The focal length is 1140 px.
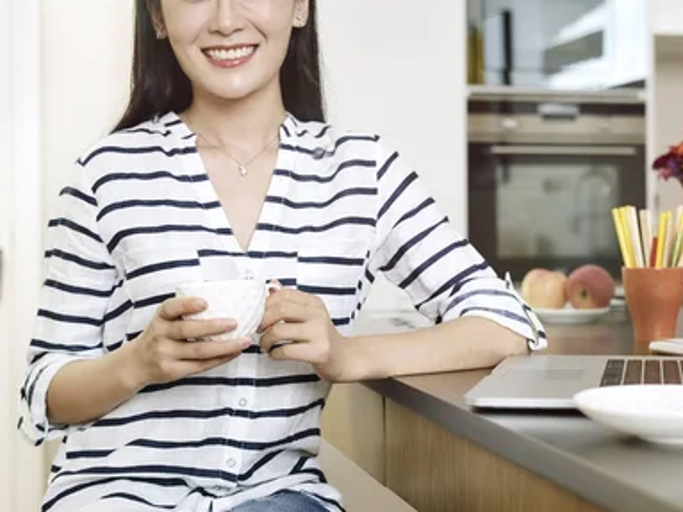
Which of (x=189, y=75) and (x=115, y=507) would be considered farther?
(x=189, y=75)

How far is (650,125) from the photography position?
3139mm

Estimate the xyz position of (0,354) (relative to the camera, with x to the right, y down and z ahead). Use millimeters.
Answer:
(-975, 280, 3274)

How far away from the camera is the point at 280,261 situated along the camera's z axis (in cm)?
130

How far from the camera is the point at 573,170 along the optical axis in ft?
10.2

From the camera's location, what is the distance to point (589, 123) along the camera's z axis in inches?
123

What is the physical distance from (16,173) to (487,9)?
55.3 inches

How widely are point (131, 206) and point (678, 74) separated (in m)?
2.65

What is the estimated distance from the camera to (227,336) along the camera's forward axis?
1037 millimetres

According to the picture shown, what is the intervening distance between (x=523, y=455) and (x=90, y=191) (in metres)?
0.68

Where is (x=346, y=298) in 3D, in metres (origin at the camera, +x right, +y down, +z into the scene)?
(0.01, 0.05, 1.35)

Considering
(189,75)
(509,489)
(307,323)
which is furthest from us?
(189,75)

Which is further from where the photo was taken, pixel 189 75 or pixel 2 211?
pixel 2 211

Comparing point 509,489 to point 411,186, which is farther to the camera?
point 411,186

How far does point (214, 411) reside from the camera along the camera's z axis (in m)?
1.24

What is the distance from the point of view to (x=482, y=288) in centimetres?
134

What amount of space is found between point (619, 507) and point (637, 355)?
632 millimetres

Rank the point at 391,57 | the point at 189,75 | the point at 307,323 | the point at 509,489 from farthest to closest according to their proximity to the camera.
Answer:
the point at 391,57 > the point at 189,75 > the point at 307,323 > the point at 509,489

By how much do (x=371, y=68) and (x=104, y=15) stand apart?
2.83 feet

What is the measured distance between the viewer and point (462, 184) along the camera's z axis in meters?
3.02

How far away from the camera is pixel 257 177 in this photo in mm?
1374

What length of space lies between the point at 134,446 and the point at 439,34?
1988 mm

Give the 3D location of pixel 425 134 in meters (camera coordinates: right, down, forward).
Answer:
(0.22, -0.32, 2.99)
